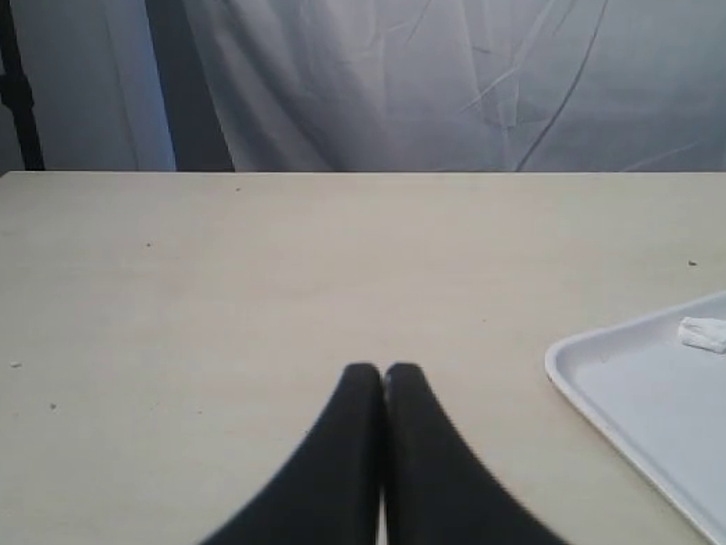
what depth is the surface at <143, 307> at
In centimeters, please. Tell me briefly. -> Looks like 49.0 cm.
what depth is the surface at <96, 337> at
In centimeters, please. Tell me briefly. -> Looks like 46.2 cm.
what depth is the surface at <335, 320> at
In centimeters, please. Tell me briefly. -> Looks like 46.9 cm.
